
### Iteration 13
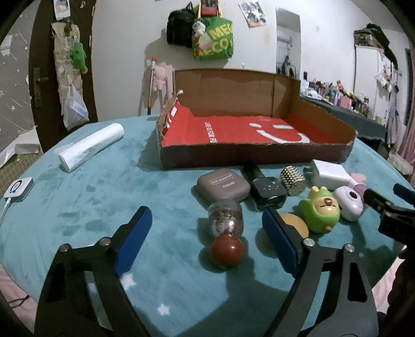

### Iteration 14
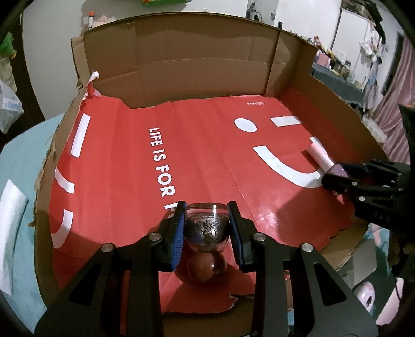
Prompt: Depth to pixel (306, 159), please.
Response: 7.2 in

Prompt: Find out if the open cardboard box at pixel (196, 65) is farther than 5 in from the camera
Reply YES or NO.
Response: YES

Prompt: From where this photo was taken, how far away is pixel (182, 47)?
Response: 6.6 in

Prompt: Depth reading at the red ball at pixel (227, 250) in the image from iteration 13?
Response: 3.8 in

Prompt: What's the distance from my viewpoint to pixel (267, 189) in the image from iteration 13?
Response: 6.1 in

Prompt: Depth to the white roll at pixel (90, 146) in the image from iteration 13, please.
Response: 9.5 in

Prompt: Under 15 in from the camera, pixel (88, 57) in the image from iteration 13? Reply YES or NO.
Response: NO

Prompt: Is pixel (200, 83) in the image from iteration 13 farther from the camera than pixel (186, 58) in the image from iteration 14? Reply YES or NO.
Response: YES

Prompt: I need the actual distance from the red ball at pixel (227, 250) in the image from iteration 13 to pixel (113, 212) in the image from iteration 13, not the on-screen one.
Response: 4.9 in

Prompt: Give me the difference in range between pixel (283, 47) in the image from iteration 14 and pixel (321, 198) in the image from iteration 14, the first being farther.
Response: 1.9 in

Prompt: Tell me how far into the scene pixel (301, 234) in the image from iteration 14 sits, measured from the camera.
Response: 4.7 in

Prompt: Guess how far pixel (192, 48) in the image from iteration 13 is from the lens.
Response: 39.5 in

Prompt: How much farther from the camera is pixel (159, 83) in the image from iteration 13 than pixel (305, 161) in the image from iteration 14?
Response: 38.0 in

